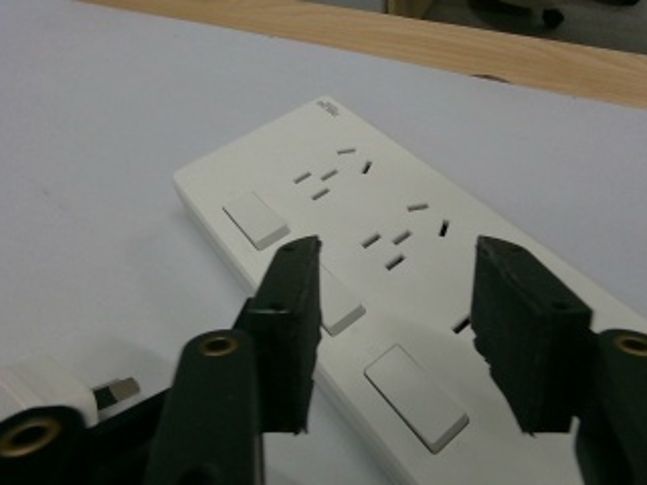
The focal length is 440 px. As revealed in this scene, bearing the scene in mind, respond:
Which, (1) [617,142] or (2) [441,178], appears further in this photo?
(1) [617,142]

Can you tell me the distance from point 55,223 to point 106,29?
0.202 m

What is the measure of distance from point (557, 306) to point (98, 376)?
15.8cm

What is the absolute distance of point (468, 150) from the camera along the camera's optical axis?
8.41 inches

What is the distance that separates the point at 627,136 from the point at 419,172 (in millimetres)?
120

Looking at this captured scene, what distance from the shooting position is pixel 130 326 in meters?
0.177

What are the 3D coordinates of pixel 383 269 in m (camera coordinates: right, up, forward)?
(0.020, -0.009, 0.147)

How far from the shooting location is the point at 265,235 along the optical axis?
16.1 cm

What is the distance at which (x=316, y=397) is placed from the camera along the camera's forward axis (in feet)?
0.488

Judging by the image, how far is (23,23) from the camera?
0.367 metres

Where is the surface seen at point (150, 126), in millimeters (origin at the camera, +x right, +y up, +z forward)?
(-98, 66, 258)

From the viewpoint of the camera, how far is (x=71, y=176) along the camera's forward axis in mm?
238

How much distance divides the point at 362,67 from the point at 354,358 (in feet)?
0.662

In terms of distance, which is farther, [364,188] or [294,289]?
[364,188]

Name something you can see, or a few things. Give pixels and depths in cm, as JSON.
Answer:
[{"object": "power strip", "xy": [377, 251], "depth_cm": 15.1}]

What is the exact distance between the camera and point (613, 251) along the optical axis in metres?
0.167

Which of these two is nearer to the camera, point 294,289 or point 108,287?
point 294,289

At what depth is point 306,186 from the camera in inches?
6.93
